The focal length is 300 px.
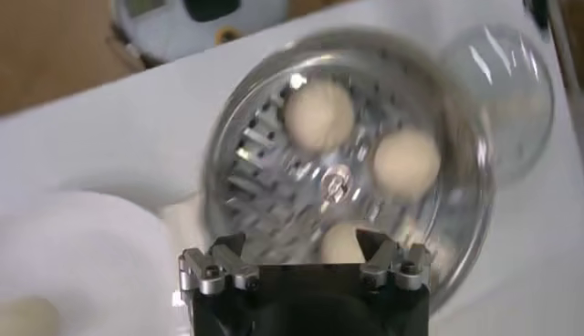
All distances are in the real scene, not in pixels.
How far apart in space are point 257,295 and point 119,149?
1.270ft

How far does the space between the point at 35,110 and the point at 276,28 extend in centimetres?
36.3

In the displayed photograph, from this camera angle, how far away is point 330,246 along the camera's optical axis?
328 mm

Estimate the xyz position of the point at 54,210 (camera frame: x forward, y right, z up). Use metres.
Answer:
(0.408, -0.329, -0.051)

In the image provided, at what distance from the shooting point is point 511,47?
568mm

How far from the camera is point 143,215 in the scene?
429 millimetres

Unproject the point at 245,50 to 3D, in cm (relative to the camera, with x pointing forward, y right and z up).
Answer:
(46.7, -7.5, 19.0)

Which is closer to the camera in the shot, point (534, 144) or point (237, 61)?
point (237, 61)

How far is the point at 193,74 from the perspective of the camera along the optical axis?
0.453m

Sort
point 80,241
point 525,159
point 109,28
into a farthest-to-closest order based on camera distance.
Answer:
point 109,28, point 525,159, point 80,241

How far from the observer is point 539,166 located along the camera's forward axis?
0.608 meters

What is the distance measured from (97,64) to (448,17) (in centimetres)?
115.3

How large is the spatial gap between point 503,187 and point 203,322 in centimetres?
64.9

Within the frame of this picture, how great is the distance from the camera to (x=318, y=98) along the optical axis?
11.81 inches

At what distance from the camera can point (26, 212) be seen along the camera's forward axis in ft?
1.303

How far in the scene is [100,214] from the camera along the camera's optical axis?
0.424 metres

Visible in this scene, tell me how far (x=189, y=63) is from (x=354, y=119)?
268mm

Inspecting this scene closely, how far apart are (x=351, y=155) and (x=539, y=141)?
0.489 metres

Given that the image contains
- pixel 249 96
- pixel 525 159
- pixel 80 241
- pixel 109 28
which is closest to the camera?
pixel 249 96

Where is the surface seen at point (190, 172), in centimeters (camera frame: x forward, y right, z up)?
(46.1, -15.9, 0.2)

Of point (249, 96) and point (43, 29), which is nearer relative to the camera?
point (249, 96)

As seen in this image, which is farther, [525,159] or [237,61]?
[525,159]

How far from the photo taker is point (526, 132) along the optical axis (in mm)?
585
